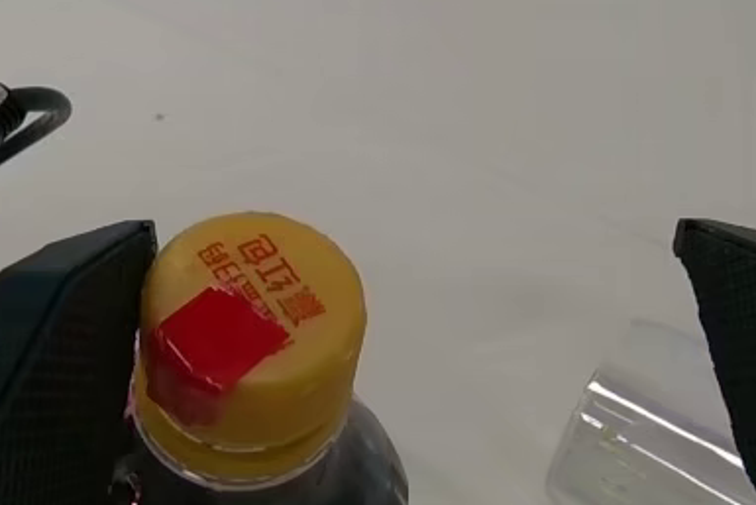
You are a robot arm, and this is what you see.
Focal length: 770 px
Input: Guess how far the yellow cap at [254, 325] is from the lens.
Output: The camera is 9.3 centimetres from the yellow cap at [254, 325].
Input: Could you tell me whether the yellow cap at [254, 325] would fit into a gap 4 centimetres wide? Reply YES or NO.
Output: YES
